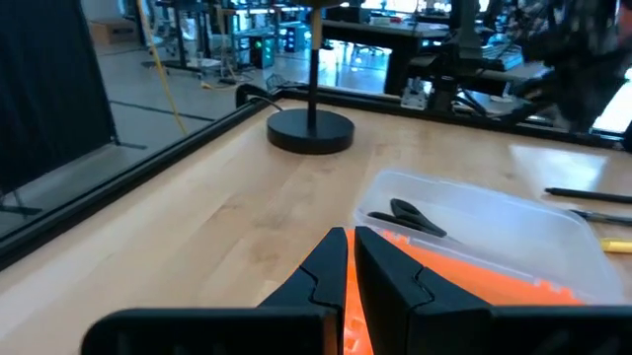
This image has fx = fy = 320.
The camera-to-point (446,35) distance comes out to 63.6 cm.
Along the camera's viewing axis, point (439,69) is 66.1 cm out.
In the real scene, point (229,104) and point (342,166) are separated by 300.2 cm, point to point.
